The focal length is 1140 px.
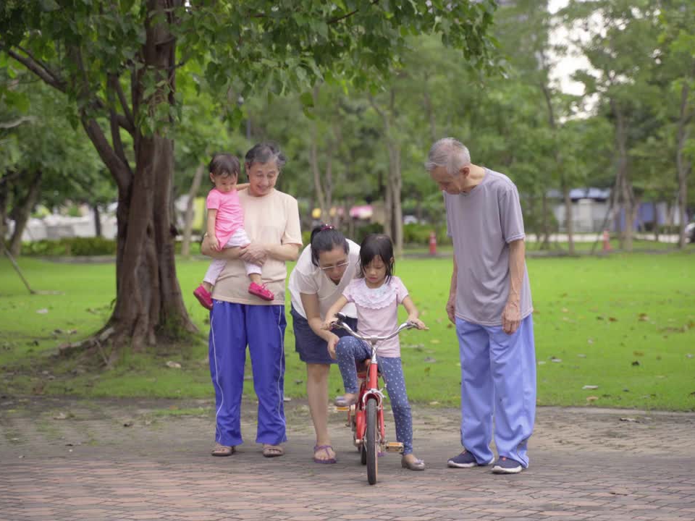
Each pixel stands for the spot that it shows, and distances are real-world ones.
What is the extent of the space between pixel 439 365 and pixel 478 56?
348cm

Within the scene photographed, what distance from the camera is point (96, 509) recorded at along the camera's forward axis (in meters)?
5.86

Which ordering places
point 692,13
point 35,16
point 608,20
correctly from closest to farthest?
point 35,16
point 692,13
point 608,20

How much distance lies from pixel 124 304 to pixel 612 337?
245 inches

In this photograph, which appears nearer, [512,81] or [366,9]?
[366,9]

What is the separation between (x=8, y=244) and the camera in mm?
49124

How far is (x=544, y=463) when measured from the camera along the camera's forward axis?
7067 millimetres

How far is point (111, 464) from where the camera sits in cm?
718

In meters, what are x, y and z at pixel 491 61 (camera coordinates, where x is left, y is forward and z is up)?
(-1.65, 13.04, 2.28)

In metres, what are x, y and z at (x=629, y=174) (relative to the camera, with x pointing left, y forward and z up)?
(-13.66, 55.35, 4.16)

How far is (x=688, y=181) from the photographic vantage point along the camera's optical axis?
2031 inches

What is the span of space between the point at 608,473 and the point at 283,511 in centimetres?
206

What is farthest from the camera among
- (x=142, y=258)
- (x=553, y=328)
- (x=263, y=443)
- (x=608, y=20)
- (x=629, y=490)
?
(x=608, y=20)

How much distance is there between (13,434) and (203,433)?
1419 mm

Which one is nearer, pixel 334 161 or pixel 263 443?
pixel 263 443

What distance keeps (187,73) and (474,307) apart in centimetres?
849

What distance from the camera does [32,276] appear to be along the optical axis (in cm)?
3287

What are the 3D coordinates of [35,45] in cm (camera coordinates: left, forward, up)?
(314, 1157, 217)

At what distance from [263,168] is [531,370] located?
2121mm

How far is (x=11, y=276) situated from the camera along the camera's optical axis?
3256 centimetres

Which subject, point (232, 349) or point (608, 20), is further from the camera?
point (608, 20)

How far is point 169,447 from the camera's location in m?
7.90

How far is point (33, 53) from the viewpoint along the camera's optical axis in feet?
42.6
